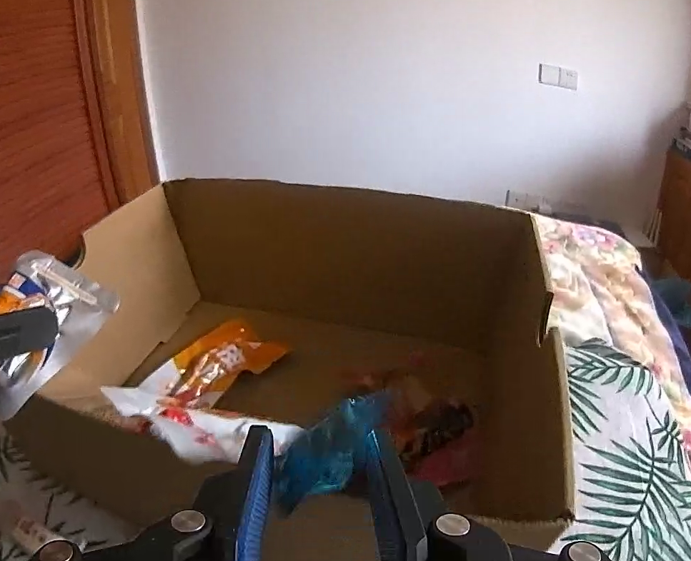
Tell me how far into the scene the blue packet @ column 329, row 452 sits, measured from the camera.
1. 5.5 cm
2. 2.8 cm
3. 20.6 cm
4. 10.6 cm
4. 10.6 cm
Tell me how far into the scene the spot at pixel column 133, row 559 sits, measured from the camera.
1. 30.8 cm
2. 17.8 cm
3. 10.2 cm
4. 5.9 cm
4. 5.9 cm
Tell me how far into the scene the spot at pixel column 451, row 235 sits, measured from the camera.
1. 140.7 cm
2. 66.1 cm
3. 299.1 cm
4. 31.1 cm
4. 31.1 cm
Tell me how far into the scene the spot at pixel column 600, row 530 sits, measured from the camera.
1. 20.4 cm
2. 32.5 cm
1. 20.4 cm
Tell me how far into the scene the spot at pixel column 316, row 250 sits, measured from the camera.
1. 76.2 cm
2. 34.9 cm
2. 34.9 cm
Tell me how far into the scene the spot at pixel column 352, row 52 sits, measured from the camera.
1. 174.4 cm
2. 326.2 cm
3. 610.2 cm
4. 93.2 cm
1. 174.4 cm
